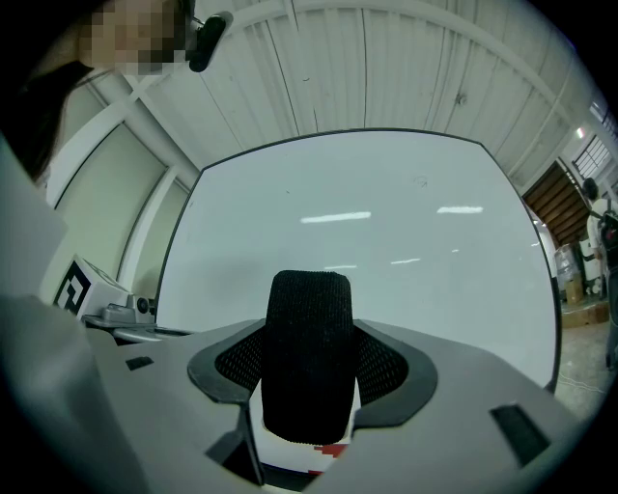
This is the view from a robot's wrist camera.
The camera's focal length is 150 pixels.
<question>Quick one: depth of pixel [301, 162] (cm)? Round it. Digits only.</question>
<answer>36</answer>
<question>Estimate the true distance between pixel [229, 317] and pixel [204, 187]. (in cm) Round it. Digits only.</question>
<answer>45</answer>
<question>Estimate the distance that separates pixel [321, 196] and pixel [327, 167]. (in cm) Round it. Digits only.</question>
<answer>9</answer>
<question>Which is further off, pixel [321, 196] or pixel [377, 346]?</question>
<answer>pixel [321, 196]</answer>
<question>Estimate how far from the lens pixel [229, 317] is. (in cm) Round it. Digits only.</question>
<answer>25</answer>
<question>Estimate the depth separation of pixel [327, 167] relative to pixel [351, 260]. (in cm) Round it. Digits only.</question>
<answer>9</answer>
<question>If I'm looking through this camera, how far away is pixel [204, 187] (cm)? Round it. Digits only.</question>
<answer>43</answer>
